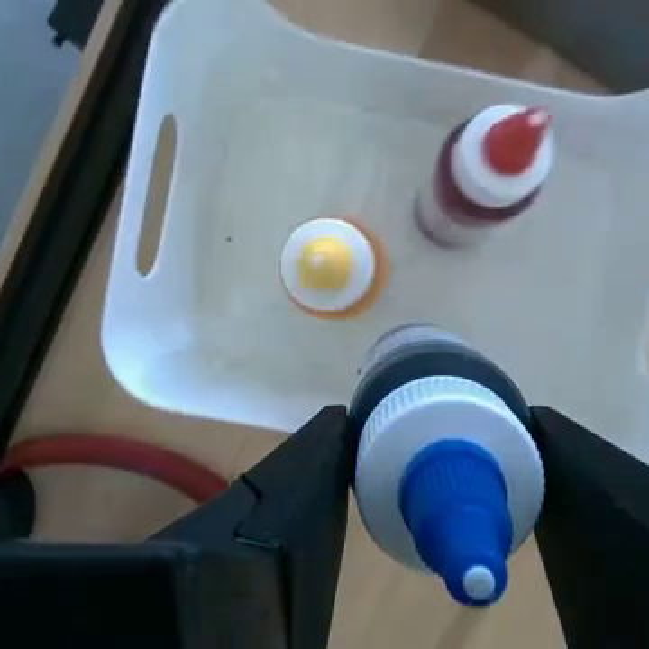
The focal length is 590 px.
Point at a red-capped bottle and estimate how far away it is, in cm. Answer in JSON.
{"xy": [487, 166], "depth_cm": 16.5}
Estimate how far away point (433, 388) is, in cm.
8.6
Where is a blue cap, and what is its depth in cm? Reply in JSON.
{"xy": [447, 478], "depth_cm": 7.4}
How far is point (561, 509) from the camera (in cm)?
8.3
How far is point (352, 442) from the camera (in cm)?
9.3
